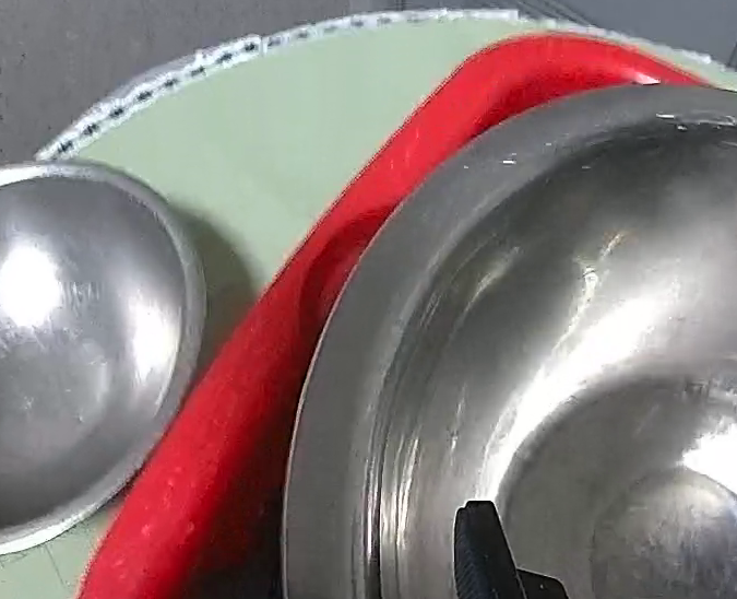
* **measured depth of the surface at (487, 215) (cm):** 12.7
* **Distance (the surface at (593, 434), the surface at (487, 215)) (cm):** 7.5
* **the surface at (465, 242) depth (cm):** 12.5
